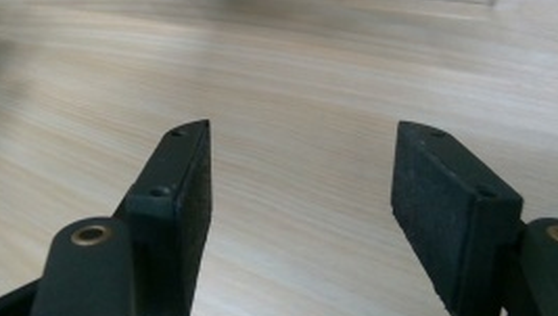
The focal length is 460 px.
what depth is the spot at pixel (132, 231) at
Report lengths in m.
About 0.072 m
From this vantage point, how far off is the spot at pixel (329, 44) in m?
About 0.217 m
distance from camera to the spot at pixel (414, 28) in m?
About 0.200 m
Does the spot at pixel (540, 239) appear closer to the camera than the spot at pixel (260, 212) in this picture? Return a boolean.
True
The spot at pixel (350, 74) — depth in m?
About 0.209 m
